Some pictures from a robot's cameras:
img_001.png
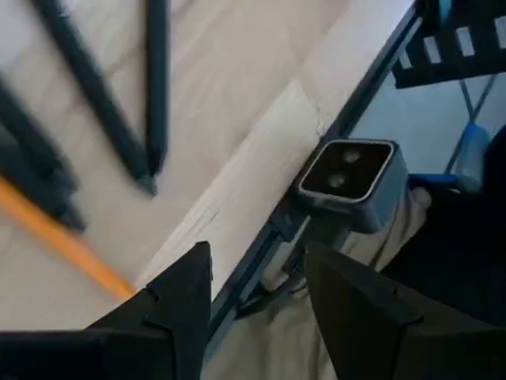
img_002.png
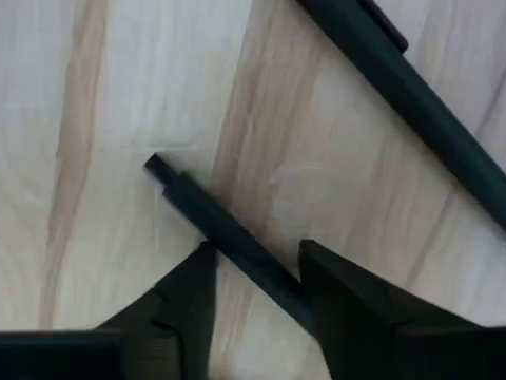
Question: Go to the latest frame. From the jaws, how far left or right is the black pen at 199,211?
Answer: 0.6 inches left

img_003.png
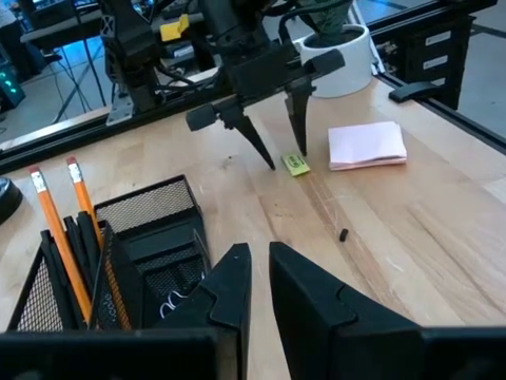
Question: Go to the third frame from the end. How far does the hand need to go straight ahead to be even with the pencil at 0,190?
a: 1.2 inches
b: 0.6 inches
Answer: b

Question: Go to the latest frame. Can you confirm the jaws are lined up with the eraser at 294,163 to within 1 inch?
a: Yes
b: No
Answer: b

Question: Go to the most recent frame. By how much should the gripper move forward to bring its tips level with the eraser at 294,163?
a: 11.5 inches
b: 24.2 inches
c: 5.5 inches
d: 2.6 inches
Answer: a

